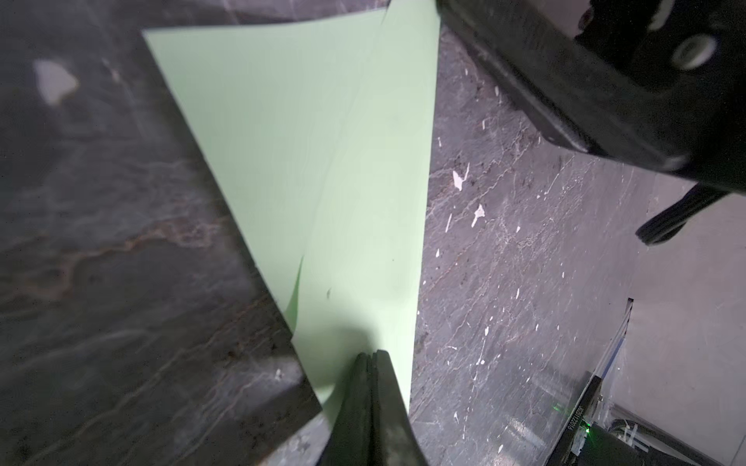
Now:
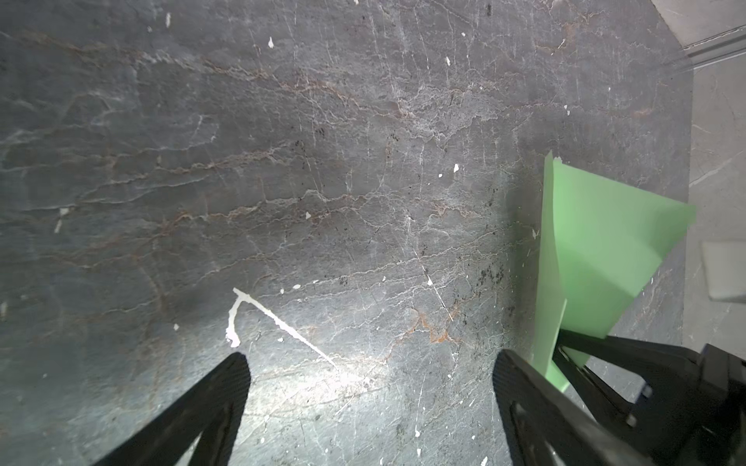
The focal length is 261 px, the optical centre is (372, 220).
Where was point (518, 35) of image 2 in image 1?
out of view
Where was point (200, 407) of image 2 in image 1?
on the gripper
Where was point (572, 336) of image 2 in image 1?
moved
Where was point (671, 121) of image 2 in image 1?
out of view
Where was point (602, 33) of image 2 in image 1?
out of view
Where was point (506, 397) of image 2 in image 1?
on the gripper
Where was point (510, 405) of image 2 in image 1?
on the gripper
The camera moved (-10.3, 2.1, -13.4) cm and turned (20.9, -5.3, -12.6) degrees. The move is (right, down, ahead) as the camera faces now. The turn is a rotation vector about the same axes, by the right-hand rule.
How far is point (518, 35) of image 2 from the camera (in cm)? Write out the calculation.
Same point in image 1: out of view, so can't triangulate
Depth by eye ≈ 22.1 cm
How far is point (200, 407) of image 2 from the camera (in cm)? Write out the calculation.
Same point in image 1: it moves with the camera, so can't triangulate
Depth by eye ≈ 6.8 cm
